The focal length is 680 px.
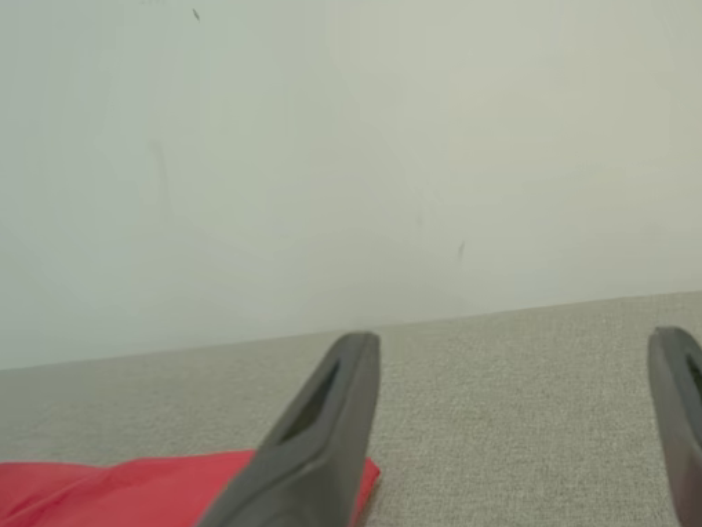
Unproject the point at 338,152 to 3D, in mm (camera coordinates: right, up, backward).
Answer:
(-9, 101, -656)

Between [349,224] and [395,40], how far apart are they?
6.74 inches

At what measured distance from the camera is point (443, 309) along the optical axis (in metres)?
0.67

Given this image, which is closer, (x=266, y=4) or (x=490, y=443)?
(x=490, y=443)

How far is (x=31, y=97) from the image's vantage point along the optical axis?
74.0 cm

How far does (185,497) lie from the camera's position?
29.9 cm

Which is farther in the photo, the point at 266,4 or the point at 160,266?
the point at 160,266

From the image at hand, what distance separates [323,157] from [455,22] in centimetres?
17.1

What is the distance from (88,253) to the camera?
0.78 metres

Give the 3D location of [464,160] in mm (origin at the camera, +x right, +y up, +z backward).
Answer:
(100, 94, -619)

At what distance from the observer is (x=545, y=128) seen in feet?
1.92

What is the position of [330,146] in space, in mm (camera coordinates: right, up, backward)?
(-16, 106, -657)

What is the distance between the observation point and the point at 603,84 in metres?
0.56

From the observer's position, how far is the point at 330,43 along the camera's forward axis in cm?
62.5

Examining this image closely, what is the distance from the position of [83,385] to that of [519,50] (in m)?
0.42

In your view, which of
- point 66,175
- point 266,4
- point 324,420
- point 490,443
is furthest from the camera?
point 66,175

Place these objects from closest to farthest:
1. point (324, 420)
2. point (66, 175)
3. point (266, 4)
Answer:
point (324, 420) < point (266, 4) < point (66, 175)

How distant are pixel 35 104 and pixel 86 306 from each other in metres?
0.20

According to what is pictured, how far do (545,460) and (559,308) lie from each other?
7.32 inches

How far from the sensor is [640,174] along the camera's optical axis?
1.862 feet

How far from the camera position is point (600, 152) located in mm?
574

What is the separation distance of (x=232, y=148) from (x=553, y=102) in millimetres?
299

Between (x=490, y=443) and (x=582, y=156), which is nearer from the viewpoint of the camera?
(x=490, y=443)
